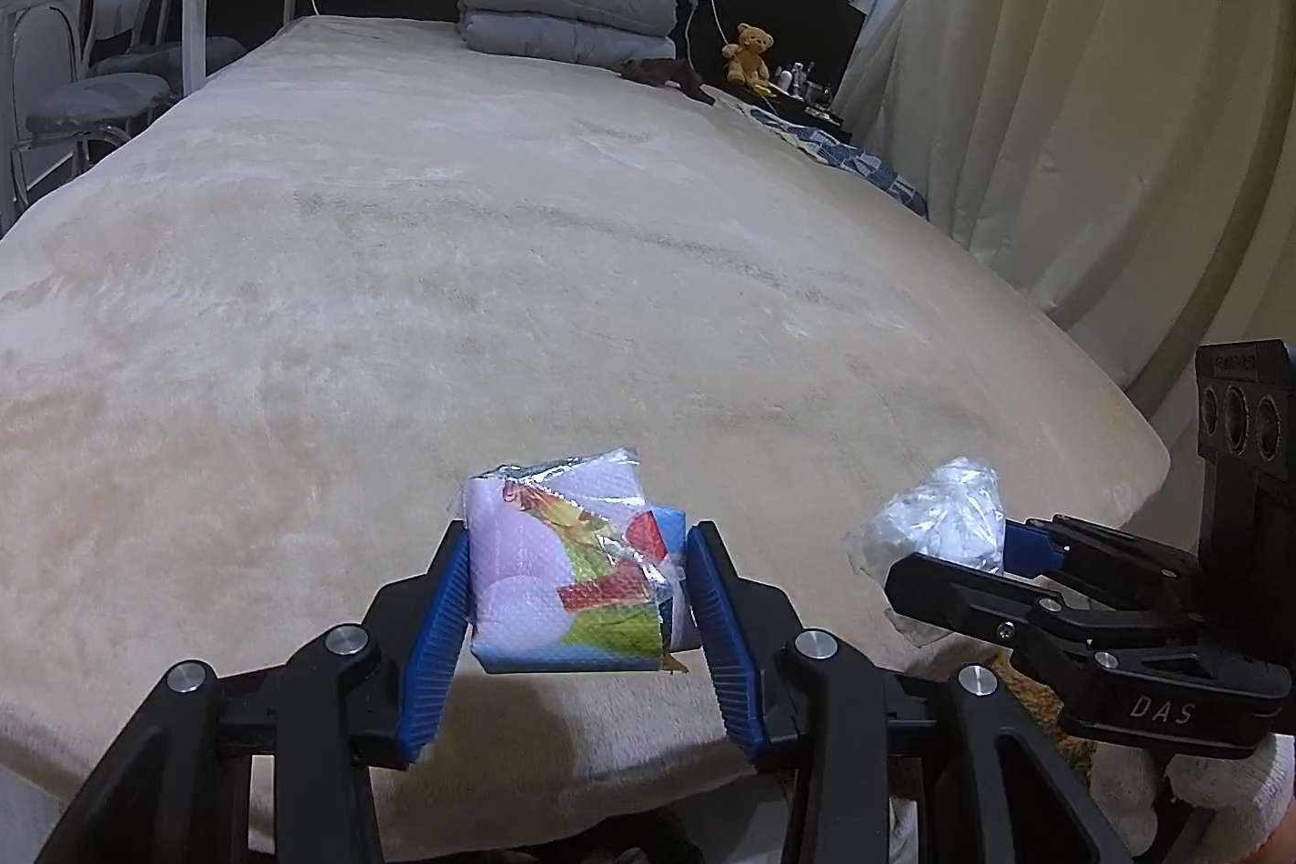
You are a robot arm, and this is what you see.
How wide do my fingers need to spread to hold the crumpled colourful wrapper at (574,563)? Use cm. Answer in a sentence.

Side to side, the width of the crumpled colourful wrapper at (574,563) is about 4.3cm.

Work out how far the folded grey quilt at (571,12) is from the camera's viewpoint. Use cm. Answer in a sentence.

Seen from the camera, the folded grey quilt at (571,12) lies at a depth of 124.1cm.

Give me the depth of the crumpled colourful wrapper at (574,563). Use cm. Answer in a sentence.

The z-distance from the camera to the crumpled colourful wrapper at (574,563) is 10.6cm.

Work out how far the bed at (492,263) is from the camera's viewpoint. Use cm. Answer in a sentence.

In camera coordinates, the bed at (492,263) has a depth of 34.6cm.

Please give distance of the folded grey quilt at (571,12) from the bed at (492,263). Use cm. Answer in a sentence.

From the folded grey quilt at (571,12) to the bed at (492,263) it is 129.7cm.

